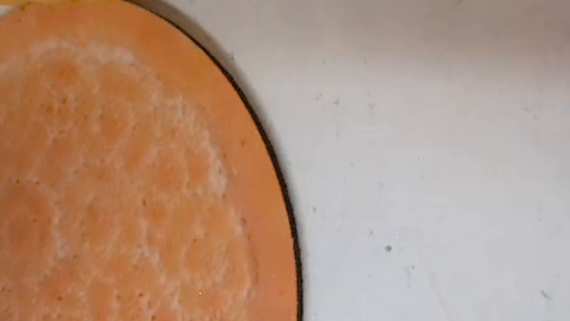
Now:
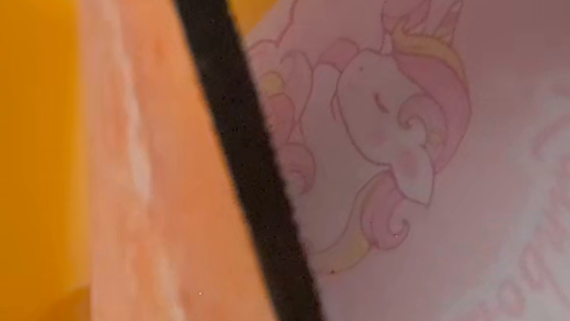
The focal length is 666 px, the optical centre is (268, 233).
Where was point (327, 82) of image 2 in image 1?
out of view
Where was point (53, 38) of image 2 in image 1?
out of view
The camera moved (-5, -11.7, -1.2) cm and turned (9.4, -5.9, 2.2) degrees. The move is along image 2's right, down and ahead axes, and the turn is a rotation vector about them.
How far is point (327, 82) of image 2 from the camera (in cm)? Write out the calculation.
Match in image 1: out of view, so can't triangulate
Depth ≈ 26.3 cm
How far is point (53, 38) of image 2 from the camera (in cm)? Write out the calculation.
Match in image 1: out of view, so can't triangulate
Depth ≈ 35.5 cm
